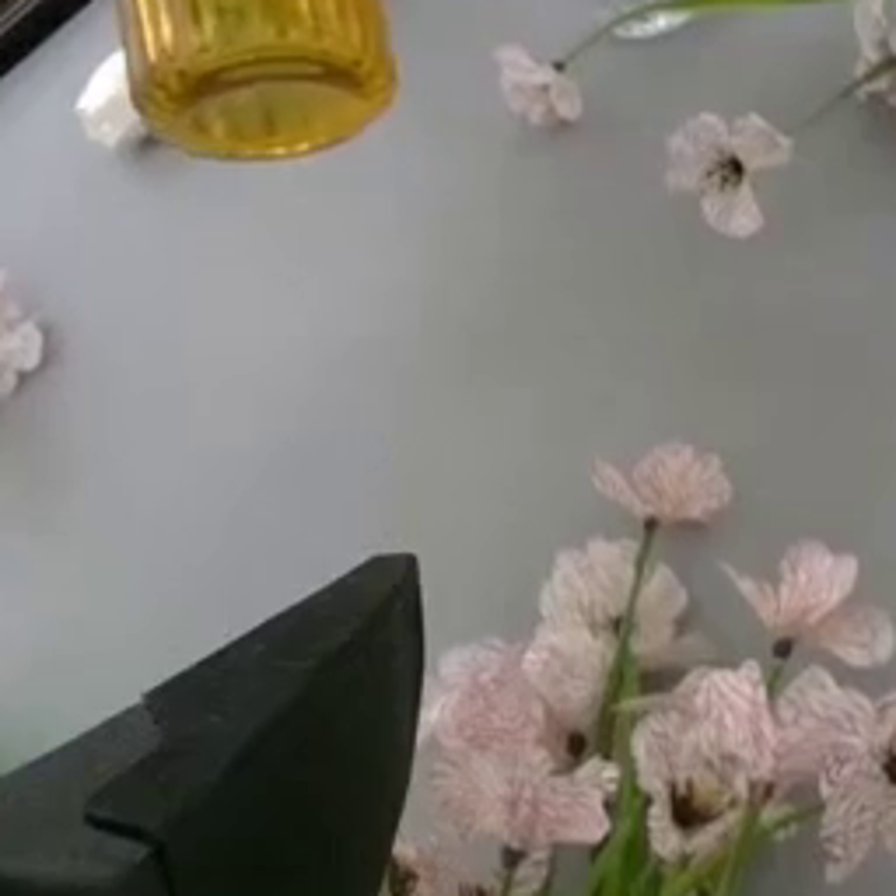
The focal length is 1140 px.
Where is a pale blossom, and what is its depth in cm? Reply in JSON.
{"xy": [722, 152], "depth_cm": 28.3}
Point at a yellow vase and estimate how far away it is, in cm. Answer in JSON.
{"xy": [257, 50], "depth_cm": 23.8}
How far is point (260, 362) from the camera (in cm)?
35.4
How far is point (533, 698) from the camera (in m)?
0.217
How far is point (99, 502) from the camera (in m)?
0.341
